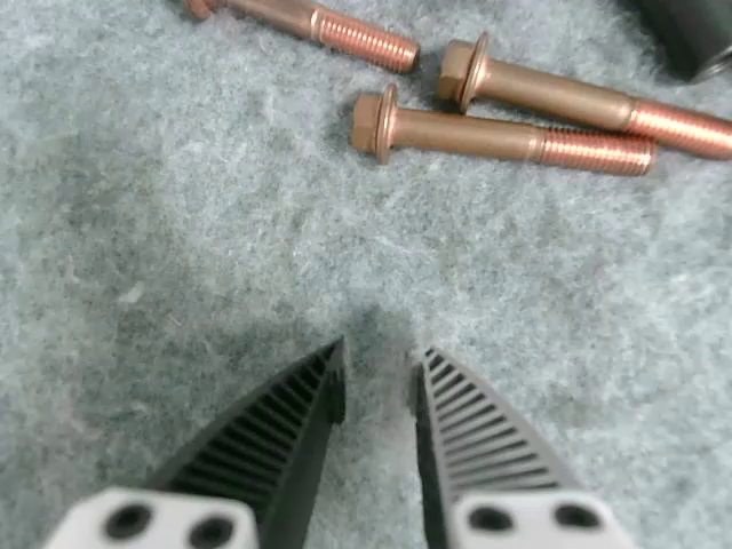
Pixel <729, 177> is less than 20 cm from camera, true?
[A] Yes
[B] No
A

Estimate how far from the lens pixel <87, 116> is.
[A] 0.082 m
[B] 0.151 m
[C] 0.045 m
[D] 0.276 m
B

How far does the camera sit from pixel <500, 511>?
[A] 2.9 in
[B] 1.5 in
A

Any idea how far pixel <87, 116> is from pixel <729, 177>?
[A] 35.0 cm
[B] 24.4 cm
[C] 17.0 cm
C

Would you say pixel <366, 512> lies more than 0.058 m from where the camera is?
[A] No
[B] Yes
B

